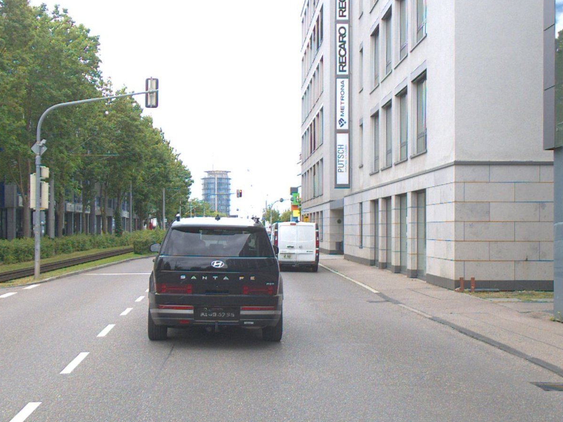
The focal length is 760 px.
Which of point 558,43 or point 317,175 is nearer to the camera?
point 558,43

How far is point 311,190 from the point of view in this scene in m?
63.5

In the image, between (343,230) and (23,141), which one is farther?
(343,230)

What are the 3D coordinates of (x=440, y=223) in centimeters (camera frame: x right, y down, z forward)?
(460, 34, 2232)

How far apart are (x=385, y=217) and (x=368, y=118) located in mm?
5538

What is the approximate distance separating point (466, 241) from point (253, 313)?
40.3 ft

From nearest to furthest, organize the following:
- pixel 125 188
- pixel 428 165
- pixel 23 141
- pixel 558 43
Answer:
pixel 558 43, pixel 428 165, pixel 23 141, pixel 125 188

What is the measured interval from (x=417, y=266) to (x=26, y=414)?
2059 cm

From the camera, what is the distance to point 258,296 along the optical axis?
9.61 m

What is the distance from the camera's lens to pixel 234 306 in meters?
9.60

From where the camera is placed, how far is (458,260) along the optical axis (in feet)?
67.7

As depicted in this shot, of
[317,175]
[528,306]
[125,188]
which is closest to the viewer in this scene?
[528,306]

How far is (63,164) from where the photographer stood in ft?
154

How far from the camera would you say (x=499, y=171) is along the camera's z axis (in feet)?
67.9

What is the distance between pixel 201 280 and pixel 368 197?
84.7ft

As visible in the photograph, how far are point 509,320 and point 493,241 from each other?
22.5 ft

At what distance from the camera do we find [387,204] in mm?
31272

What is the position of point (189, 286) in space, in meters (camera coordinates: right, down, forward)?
(-1.15, 0.90, 9.51)

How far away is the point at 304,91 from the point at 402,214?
139 ft

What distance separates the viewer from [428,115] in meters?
23.7

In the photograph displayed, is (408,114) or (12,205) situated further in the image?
(12,205)

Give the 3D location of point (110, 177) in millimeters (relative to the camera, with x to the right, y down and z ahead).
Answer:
(-14873, -2781, 66119)

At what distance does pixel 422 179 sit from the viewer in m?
24.5
